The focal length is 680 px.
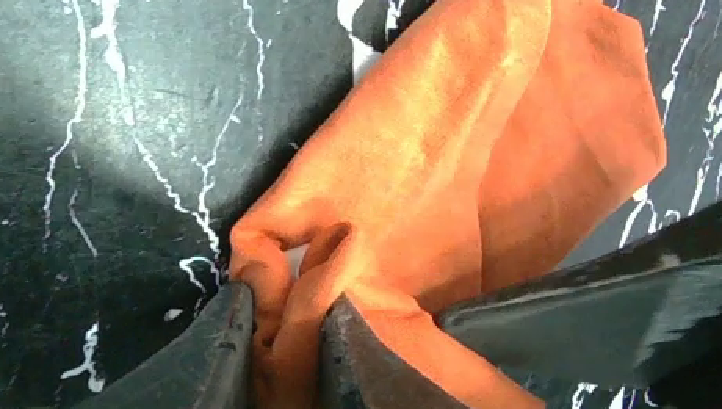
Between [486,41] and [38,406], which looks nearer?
[38,406]

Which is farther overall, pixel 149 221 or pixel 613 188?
pixel 613 188

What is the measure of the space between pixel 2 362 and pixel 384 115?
91mm

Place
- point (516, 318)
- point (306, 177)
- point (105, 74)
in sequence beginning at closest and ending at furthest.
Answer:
point (105, 74) → point (306, 177) → point (516, 318)

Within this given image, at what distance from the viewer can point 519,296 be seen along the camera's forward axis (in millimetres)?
165

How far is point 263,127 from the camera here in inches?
5.54

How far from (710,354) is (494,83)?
0.099 m

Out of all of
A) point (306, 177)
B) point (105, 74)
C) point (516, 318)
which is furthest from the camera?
point (516, 318)

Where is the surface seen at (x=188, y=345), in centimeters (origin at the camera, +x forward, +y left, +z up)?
(10.3, 2.7, -2.2)

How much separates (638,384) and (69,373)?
0.156 meters

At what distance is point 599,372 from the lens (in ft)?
0.630

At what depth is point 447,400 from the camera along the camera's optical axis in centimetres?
8.5

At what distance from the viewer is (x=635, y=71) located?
184mm

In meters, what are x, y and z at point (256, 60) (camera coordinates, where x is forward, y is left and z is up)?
(0.134, 0.021, 0.029)

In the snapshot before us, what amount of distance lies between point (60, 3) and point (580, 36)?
0.414 feet

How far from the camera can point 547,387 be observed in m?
0.272

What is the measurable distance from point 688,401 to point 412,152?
108mm

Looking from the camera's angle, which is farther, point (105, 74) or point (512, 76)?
point (512, 76)

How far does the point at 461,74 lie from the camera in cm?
15.3

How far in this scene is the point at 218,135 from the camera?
0.439ft

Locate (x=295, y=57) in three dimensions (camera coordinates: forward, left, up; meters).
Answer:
(0.140, 0.014, 0.030)

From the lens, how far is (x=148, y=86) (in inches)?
4.75
